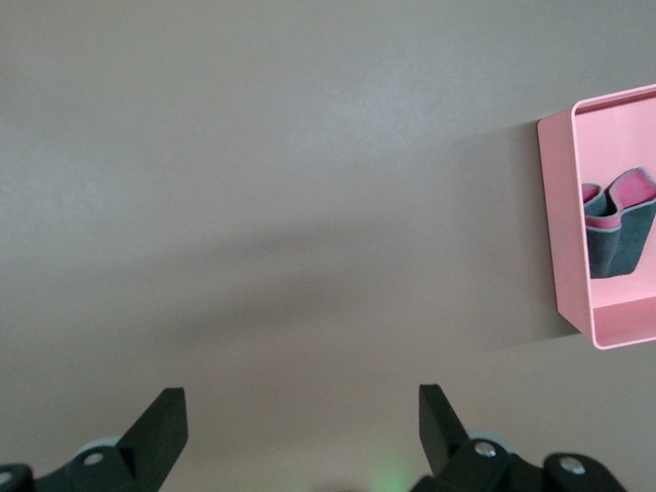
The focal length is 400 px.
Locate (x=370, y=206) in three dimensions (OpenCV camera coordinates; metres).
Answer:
(0.059, -0.061, 0.587)

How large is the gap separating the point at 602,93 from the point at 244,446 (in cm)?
77.2

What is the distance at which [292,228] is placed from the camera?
59.4 cm

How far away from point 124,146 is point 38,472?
580mm

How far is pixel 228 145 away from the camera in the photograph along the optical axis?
0.572 m

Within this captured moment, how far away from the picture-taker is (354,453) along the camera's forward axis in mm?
666

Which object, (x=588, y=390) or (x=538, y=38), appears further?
(x=588, y=390)

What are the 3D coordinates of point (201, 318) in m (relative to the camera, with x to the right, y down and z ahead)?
(-0.203, 0.111, 0.623)

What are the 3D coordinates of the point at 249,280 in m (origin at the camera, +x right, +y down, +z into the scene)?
(-0.124, 0.050, 0.611)

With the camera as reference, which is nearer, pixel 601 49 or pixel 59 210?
pixel 601 49

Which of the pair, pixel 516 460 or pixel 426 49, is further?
pixel 426 49

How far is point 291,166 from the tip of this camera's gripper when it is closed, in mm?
452

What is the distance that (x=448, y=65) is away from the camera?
0.548m

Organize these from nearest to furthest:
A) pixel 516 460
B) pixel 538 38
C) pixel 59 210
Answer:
pixel 516 460 → pixel 538 38 → pixel 59 210

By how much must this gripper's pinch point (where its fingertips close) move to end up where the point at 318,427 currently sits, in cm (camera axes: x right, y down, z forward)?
(-1.0, 24.0, 49.4)

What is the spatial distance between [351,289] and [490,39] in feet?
1.328

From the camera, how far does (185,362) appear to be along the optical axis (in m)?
0.637

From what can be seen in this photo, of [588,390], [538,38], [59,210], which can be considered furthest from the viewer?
[588,390]

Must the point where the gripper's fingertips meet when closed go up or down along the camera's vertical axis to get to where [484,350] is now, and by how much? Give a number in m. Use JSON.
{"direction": "down", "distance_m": 0.103}

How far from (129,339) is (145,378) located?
0.231 feet

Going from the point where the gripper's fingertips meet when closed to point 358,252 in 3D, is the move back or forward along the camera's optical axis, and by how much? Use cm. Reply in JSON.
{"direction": "forward", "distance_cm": 43.7}

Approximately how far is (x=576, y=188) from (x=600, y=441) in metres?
0.455

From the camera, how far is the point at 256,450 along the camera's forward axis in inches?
26.24

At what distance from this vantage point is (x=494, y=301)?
61.3 cm

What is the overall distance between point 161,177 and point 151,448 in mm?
527

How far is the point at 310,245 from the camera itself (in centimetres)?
59.9

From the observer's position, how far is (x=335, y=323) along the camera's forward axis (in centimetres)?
62.2
